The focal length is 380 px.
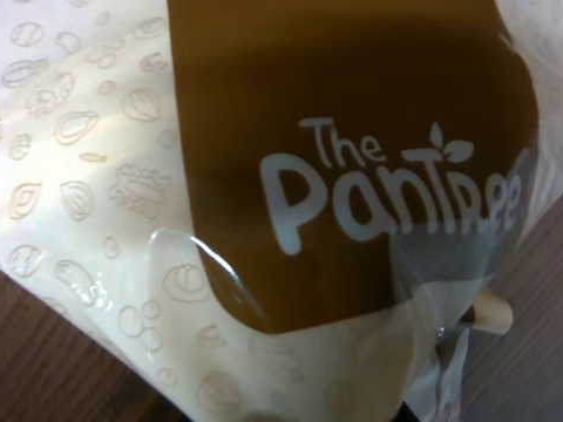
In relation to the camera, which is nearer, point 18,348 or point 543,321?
point 18,348

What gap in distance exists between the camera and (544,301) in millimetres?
141

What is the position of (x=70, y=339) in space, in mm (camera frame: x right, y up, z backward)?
(-51, -31, -90)

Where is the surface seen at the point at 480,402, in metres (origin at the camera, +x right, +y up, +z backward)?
(0.080, -0.077, -0.154)

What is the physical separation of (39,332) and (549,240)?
0.153 meters

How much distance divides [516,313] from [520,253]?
0.026m

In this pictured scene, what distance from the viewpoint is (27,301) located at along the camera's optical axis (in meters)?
0.083

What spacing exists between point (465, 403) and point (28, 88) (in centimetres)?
17.5

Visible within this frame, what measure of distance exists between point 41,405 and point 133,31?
93mm

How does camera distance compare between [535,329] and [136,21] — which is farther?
[535,329]

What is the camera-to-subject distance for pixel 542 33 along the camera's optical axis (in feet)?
0.305

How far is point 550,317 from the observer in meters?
0.146

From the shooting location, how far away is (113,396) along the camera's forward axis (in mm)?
99

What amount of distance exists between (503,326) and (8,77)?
0.156 meters

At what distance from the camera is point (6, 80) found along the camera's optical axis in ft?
0.216

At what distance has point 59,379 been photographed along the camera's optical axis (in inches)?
3.66

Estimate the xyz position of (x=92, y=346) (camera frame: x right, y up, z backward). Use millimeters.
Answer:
(-47, -34, -92)

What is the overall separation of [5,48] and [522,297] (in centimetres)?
16.3

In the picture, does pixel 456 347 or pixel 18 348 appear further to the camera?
pixel 456 347

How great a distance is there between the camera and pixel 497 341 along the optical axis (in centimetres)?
14.2

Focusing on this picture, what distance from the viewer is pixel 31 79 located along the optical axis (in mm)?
66
